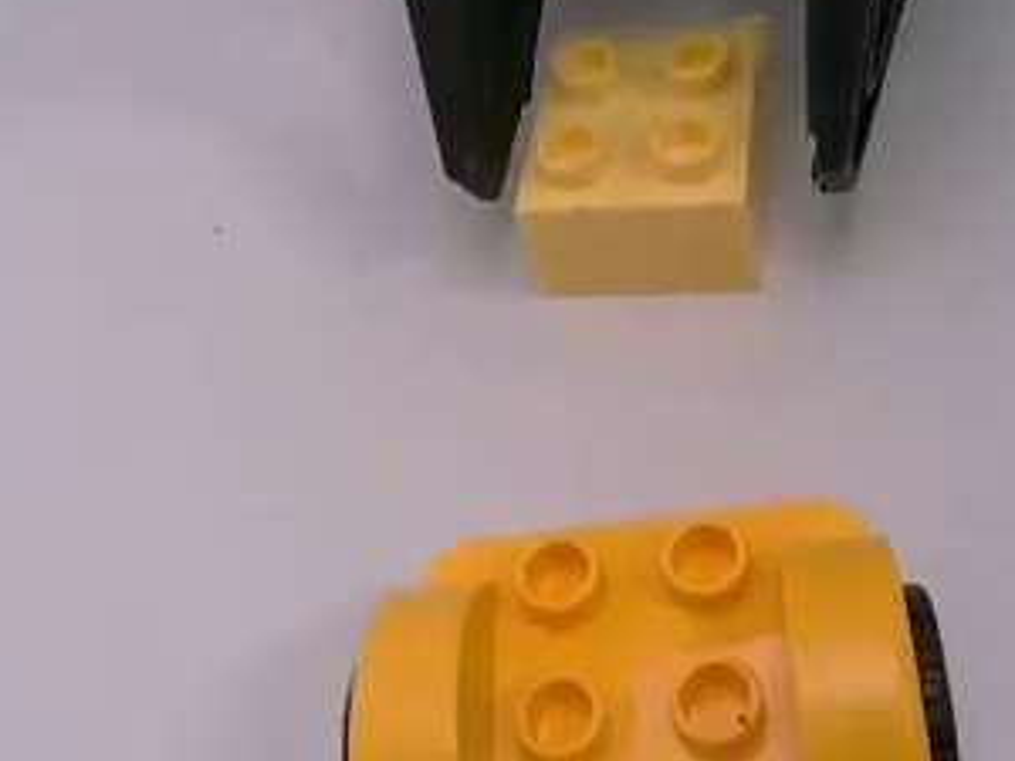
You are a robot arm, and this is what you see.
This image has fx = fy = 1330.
[INFO] the yellow block at (x=637, y=180)_width: 30 mm.
